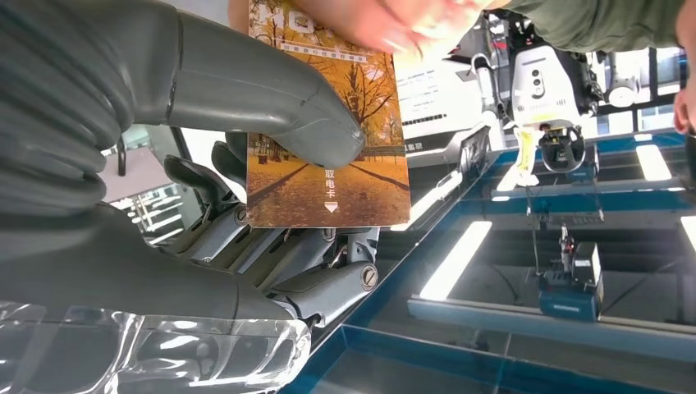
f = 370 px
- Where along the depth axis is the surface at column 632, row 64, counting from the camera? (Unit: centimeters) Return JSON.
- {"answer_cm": 155.8}
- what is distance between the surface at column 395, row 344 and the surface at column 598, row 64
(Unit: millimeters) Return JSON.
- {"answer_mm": 1947}
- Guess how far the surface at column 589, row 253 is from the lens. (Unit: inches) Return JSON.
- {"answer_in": 76.9}
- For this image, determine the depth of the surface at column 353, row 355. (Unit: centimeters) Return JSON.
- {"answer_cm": 252.5}
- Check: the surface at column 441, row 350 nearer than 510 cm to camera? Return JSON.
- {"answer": true}
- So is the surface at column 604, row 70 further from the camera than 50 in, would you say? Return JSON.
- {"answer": true}
